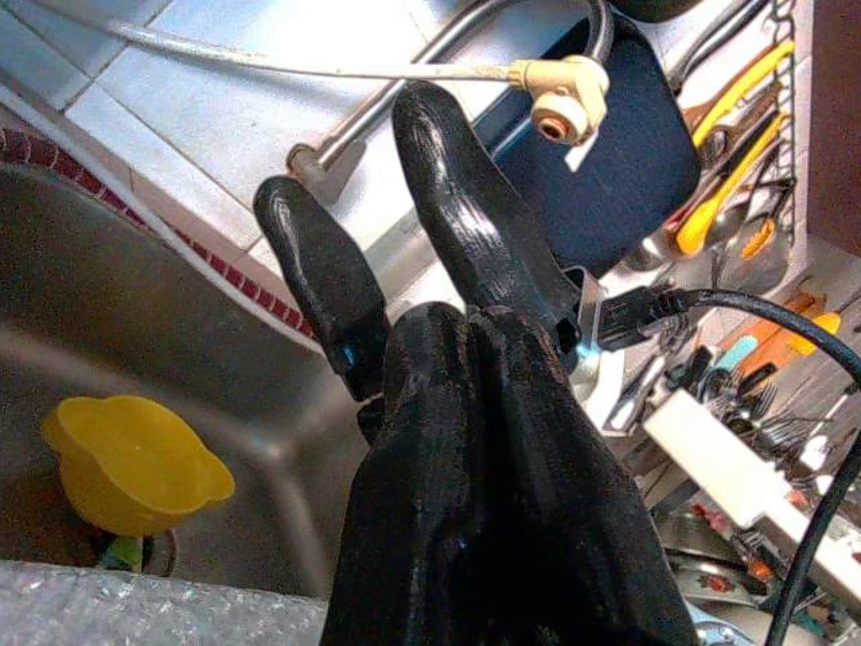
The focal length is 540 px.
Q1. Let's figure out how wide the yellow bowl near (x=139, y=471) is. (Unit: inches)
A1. About 4.0 in

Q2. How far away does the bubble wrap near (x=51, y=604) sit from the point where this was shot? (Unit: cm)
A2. About 11.5 cm

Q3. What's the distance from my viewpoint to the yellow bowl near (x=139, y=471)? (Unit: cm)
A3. About 37.5 cm

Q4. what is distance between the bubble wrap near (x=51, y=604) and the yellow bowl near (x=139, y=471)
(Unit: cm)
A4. About 29.2 cm

